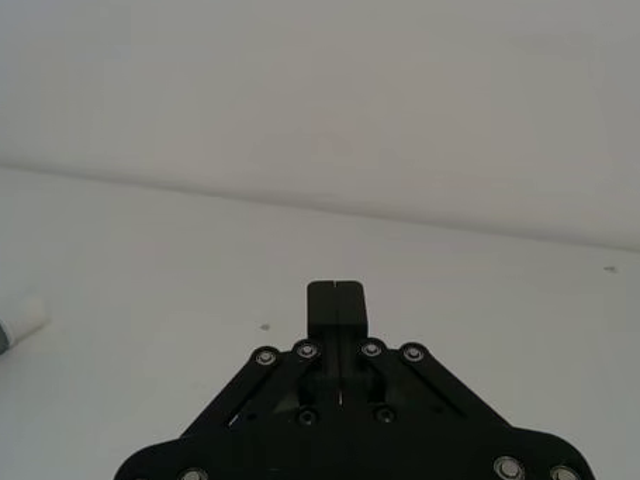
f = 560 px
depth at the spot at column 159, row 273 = 413 mm
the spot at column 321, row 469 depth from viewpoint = 106 mm
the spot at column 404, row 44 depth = 422 mm
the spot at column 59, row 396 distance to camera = 310 mm
